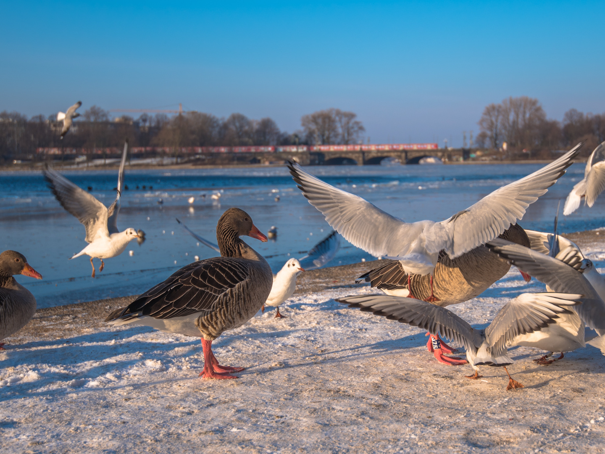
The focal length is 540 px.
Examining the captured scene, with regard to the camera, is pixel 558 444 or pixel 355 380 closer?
pixel 558 444

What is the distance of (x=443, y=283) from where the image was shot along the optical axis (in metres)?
4.67

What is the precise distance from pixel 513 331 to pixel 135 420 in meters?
2.60

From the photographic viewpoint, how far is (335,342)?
5210mm

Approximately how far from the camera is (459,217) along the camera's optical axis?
4178 mm

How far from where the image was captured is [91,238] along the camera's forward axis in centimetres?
899

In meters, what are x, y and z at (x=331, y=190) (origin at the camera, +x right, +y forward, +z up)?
(0.25, 4.68, 0.32)

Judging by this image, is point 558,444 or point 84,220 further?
point 84,220

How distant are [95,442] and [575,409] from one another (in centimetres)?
303

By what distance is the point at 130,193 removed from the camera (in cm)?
3542

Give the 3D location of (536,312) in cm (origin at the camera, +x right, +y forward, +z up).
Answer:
(153, 350, -56)

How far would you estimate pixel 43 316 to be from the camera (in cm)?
644

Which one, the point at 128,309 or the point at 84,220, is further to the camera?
the point at 84,220

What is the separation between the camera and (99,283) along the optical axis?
875cm

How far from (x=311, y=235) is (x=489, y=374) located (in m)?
9.66

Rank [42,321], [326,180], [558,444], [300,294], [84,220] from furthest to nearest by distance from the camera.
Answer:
[326,180] > [84,220] > [300,294] > [42,321] > [558,444]

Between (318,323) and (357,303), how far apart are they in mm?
2407

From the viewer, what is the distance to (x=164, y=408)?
3656 millimetres

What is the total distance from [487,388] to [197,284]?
2347mm

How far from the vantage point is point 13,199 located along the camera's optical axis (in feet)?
103

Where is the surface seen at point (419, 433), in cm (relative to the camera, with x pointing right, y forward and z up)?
(69, 318, -123)

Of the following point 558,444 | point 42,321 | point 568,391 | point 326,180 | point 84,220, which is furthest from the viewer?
point 326,180

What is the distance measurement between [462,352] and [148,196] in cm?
2991
